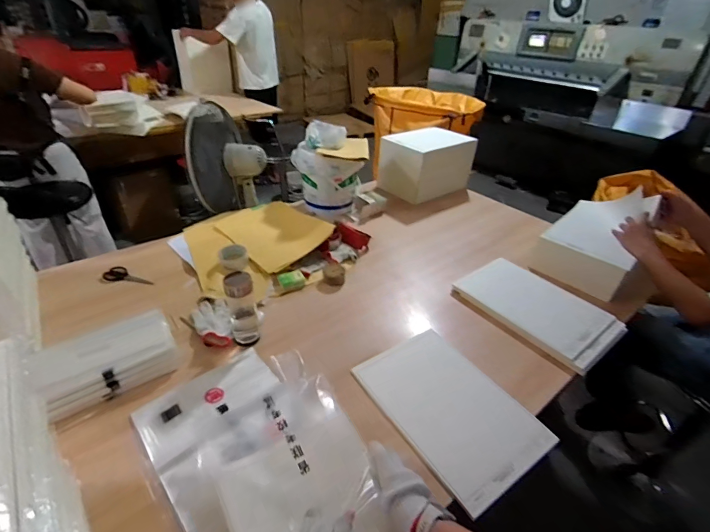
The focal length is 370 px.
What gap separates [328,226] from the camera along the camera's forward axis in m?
1.24

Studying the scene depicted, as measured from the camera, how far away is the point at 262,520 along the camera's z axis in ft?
1.95

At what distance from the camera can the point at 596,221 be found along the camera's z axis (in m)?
1.17

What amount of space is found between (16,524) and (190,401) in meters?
0.50

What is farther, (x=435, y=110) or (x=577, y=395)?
(x=435, y=110)

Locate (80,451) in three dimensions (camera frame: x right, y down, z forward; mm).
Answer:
(-535, 362, 718)

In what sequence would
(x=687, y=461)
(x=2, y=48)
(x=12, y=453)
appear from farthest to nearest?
(x=2, y=48) > (x=687, y=461) > (x=12, y=453)

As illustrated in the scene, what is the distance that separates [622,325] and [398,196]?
1025mm

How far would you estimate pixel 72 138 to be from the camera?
2178mm

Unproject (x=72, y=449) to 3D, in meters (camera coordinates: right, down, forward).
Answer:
(-0.545, 0.353, 0.712)

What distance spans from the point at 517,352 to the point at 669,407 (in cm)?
78.8

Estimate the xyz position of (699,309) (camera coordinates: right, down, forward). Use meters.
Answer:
(0.868, 0.110, 0.930)

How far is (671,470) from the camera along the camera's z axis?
1.34m

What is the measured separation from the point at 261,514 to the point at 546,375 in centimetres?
73.0

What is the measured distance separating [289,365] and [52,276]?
861mm

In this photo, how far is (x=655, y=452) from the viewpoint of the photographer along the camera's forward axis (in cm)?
136.3

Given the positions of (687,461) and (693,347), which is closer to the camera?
(693,347)

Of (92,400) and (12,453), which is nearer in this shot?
(12,453)

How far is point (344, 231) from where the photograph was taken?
1.32m

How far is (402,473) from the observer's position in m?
0.61

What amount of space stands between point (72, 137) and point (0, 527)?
8.262ft

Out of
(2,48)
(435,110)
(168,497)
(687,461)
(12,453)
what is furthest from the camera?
(435,110)

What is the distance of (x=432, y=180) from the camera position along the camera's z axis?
1.64 metres
